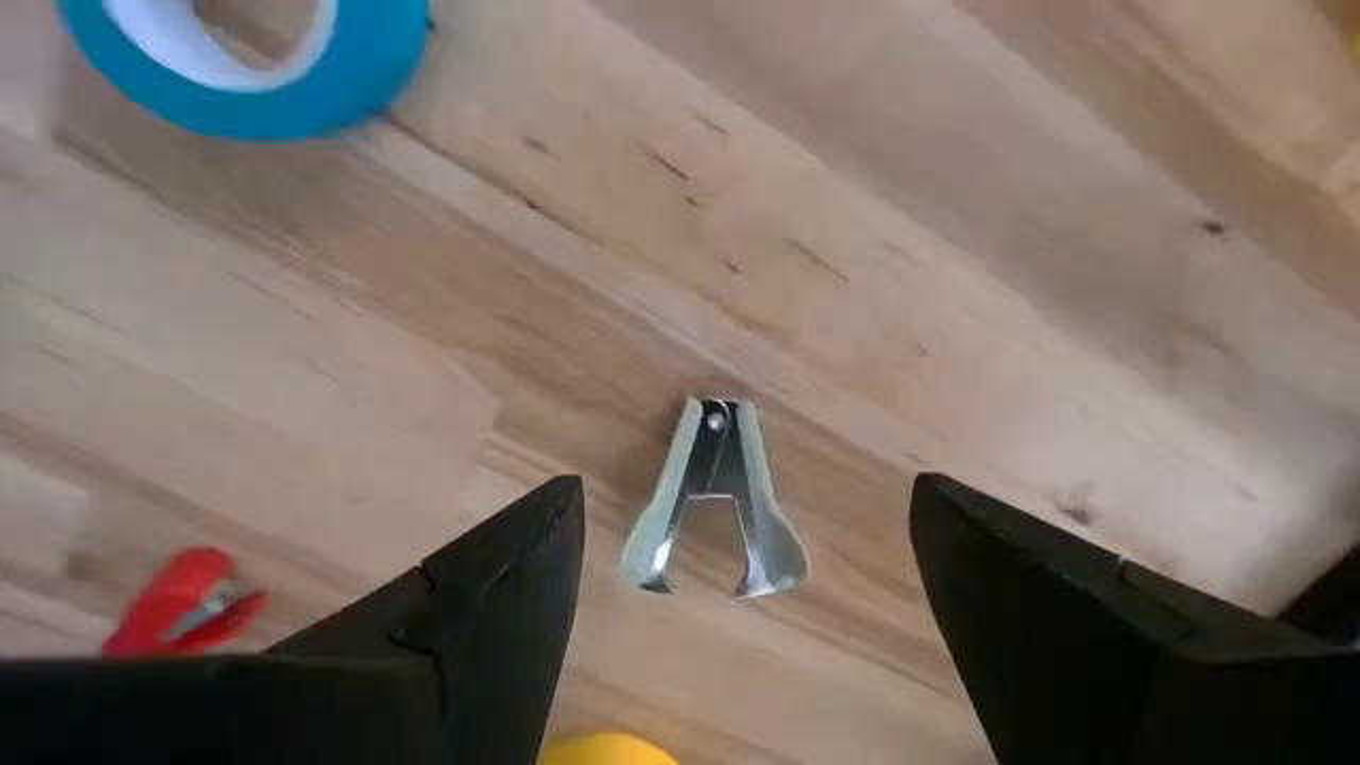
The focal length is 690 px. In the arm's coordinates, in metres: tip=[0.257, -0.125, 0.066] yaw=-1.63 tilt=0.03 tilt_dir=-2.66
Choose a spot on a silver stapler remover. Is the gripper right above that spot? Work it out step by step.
Silver stapler remover: at (715, 457)
Where the gripper would land: (728, 338)
Error right in the image ≈ -0.003 m
Error up in the image ≈ -0.032 m
Image right, in the arm's axes = (cos(yaw), sin(yaw)) = (cos(-1.63), sin(-1.63)) = (-0.059, -0.998)
Image up, in the arm's axes = (-sin(yaw), cos(yaw)) = (0.998, -0.059)
Move = error right × image right + error up × image up = -0.003 × (-0.059, -0.998) + (-0.032) × (0.998, -0.059) = (-0.032, 0.005) m
New position = tip + move = (0.257, -0.125) + (-0.032, 0.005) = (0.225, -0.120) m
Distance to move = √((-0.032)² + 0.005²) = 0.032 m
Lined up (within 0.02 m)? 0.032 ≥ 0.02, so no
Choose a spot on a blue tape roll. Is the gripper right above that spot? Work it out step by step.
Blue tape roll: at (143, 39)
Where the gripper would land: (728, 338)
Error right in the image ≈ -0.126 m
Error up in the image ≈ 0.072 m
Image right, in the arm's axes = (cos(yaw), sin(yaw)) = (cos(-1.63), sin(-1.63)) = (-0.059, -0.998)
Image up, in the arm's axes = (-sin(yaw), cos(yaw)) = (0.998, -0.059)
Move = error right × image right + error up × image up = -0.126 × (-0.059, -0.998) + 0.072 × (0.998, -0.059) = (0.079, 0.121) m
New position = tip + move = (0.257, -0.125) + (0.079, 0.121) = (0.336, -0.004) m
Distance to move = √(0.079² + 0.121²) = 0.145 m
Lined up (within 0.02 m)? 0.145 ≥ 0.02, so no
